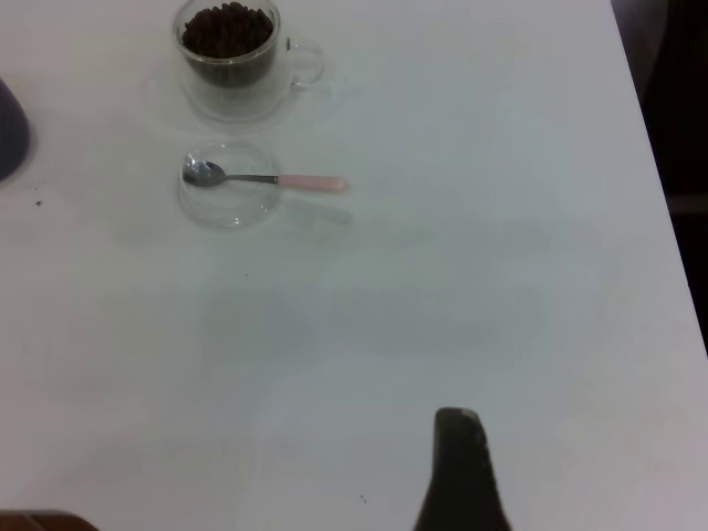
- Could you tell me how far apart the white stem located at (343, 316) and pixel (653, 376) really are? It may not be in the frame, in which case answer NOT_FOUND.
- NOT_FOUND
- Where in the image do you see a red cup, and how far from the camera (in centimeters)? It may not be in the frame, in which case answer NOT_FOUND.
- NOT_FOUND
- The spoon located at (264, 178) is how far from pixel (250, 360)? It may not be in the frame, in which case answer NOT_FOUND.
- ~15.9 cm
